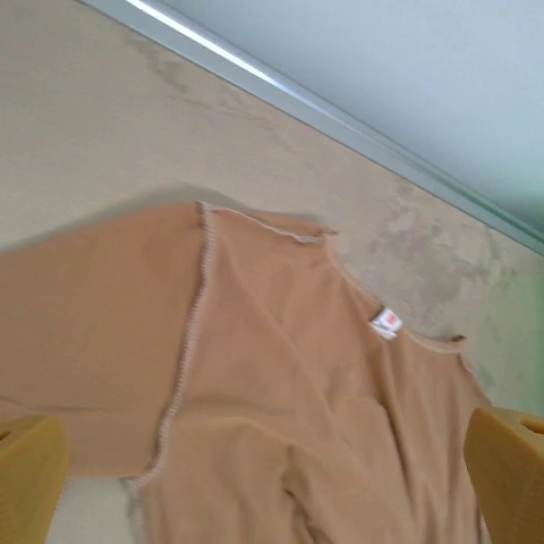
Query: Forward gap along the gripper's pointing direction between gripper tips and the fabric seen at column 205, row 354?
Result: 167 mm.
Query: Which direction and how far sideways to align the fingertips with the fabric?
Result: Left by 36 mm.
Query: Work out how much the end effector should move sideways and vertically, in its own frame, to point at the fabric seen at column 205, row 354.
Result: Left by 36 mm, down by 106 mm.
